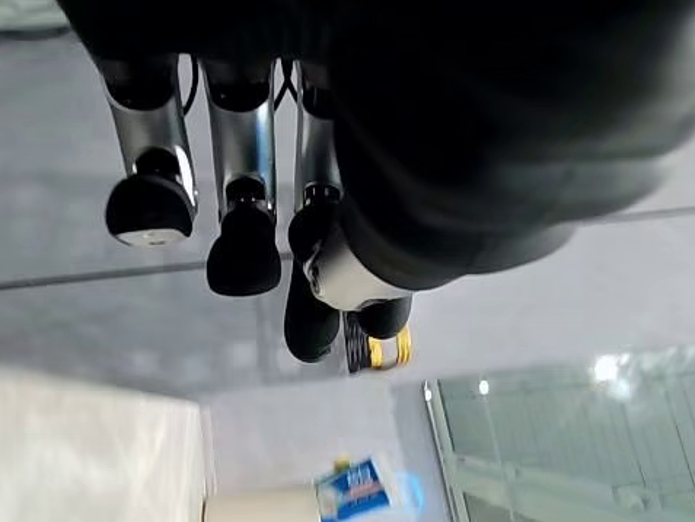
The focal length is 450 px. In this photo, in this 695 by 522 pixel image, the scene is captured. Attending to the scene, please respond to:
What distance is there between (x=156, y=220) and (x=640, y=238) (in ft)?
2.818

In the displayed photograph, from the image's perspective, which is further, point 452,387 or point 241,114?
point 452,387

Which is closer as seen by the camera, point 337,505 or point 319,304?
point 319,304

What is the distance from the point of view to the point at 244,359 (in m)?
0.618

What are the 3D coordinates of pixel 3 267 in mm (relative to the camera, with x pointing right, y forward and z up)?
(-475, 599, -9)

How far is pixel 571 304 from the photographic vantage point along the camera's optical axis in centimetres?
73.7

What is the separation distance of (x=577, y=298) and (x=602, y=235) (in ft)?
0.403

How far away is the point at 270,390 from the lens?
24.01 inches

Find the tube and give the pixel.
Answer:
(357, 490)

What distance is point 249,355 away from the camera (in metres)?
0.621

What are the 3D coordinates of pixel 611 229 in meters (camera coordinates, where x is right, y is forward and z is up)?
(0.430, 0.798, 0.049)

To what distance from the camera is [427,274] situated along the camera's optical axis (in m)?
0.085

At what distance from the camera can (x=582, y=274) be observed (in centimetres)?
75.7

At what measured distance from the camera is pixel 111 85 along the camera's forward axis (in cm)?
11.8

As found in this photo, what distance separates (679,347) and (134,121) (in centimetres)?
86.6

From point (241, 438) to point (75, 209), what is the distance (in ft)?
1.338

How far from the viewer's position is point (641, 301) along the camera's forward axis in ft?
2.504

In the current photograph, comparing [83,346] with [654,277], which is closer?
[83,346]
